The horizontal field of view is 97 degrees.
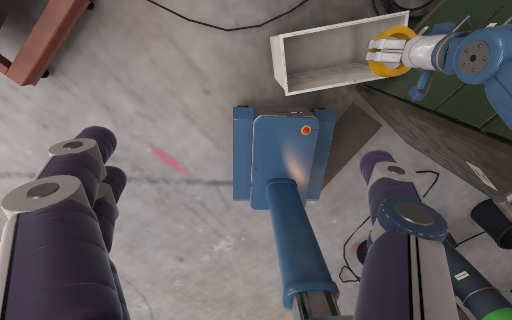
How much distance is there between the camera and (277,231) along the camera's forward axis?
905 millimetres

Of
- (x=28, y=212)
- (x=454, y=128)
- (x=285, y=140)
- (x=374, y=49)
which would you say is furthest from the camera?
(x=285, y=140)

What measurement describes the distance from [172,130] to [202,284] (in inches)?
57.56

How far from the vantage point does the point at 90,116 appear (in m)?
1.269

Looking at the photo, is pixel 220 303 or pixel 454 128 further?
pixel 220 303

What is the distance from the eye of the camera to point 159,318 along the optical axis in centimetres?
224.8

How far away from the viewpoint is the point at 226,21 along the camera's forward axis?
109.4 cm

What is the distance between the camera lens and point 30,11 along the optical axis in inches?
40.54

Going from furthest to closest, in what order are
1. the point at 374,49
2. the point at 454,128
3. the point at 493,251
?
1. the point at 493,251
2. the point at 454,128
3. the point at 374,49

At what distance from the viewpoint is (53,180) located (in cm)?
7.0

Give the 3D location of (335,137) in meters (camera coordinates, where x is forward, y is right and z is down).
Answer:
(1.418, 0.494, -0.140)

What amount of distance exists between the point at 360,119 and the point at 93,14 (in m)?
1.476

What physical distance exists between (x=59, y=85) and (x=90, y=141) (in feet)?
4.898

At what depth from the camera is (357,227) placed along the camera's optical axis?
71.31 inches

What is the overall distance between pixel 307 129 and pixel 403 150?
0.835m

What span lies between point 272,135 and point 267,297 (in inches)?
71.01

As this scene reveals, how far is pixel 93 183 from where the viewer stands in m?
0.081

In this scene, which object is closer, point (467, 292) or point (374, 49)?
point (374, 49)

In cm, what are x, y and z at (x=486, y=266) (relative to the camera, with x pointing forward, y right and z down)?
(216.4, 218.8, 101.1)

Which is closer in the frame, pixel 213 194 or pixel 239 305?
pixel 213 194

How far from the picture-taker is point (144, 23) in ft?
3.535

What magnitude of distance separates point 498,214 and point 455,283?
0.635 metres

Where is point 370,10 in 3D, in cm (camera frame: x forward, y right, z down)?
(110.8, 55.7, -72.7)
